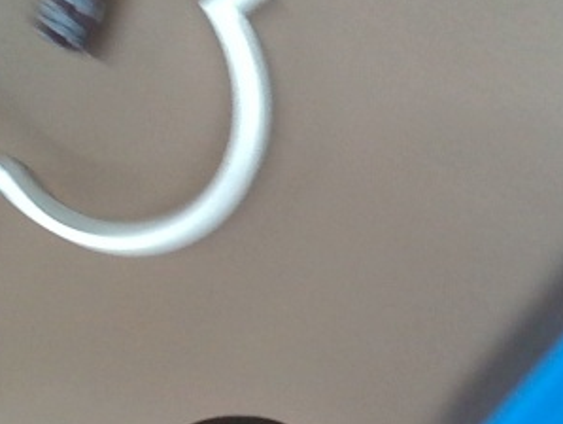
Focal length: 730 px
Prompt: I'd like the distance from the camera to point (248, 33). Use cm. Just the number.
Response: 38.5

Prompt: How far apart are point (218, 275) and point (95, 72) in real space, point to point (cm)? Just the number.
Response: 13.3

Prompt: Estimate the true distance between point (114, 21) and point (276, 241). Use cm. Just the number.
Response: 14.8

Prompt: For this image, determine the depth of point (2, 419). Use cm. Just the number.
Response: 49.6

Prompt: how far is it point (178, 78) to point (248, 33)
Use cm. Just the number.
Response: 4.8

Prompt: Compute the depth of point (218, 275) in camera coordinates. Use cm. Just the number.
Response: 44.0

